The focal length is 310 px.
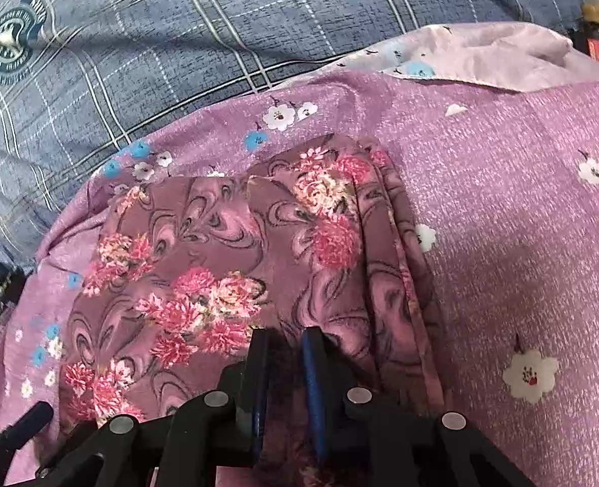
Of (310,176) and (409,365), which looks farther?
(310,176)

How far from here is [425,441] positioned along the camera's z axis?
0.062 m

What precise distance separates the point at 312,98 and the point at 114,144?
8.37 inches

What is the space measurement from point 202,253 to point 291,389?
0.084 metres

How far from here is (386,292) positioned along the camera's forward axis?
111 mm

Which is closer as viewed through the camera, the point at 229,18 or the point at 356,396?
the point at 356,396

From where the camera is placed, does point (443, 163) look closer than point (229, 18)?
Yes

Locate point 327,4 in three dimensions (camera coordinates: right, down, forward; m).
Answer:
(0.028, -0.210, 0.213)

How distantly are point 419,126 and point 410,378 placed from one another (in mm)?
150

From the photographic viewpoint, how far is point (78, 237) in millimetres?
305

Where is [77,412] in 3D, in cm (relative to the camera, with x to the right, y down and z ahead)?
(-12.7, 9.6, 12.5)

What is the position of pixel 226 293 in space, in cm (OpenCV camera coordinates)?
(-3.2, 2.2, 13.4)

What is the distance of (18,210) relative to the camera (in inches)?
12.10

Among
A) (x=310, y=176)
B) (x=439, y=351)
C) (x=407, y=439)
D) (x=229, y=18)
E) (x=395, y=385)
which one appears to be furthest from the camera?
(x=229, y=18)

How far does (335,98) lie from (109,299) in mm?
213

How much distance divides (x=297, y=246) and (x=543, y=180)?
0.461ft

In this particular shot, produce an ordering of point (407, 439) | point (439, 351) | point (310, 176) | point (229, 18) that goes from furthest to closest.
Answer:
point (229, 18) > point (310, 176) > point (439, 351) > point (407, 439)

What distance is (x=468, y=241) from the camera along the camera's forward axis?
0.138 meters

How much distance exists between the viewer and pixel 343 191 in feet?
0.460

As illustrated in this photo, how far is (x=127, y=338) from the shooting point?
0.129 meters

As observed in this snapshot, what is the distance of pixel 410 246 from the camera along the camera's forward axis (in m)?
0.135

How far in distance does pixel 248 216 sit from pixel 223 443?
0.105 m

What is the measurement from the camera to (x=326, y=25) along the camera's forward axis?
22.5cm
